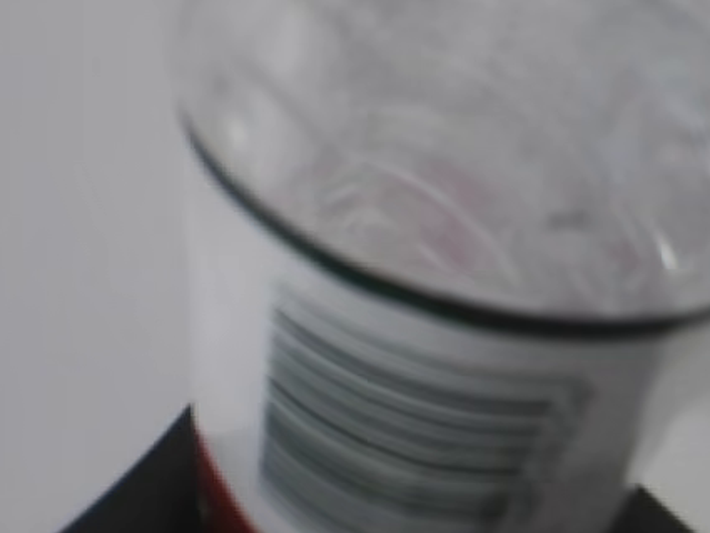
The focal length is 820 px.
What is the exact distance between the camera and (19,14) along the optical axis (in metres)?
0.32

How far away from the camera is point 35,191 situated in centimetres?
31.1

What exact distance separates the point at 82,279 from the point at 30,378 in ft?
0.13

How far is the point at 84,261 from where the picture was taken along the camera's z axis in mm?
315

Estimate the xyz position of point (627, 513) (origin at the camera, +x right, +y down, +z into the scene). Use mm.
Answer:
(28, 25, 87)

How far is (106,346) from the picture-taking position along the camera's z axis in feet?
1.04

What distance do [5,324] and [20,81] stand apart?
92 millimetres

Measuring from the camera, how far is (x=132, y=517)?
8.4 cm

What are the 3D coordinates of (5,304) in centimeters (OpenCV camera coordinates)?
(-12.6, 1.4, 30.2)

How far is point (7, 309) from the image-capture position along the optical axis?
0.30m

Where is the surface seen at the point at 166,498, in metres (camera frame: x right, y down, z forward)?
(-0.020, 0.024, 0.088)

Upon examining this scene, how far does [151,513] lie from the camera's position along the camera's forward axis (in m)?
0.09

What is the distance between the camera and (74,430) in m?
0.31

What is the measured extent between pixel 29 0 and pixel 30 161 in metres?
0.06

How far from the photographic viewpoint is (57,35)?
319 millimetres
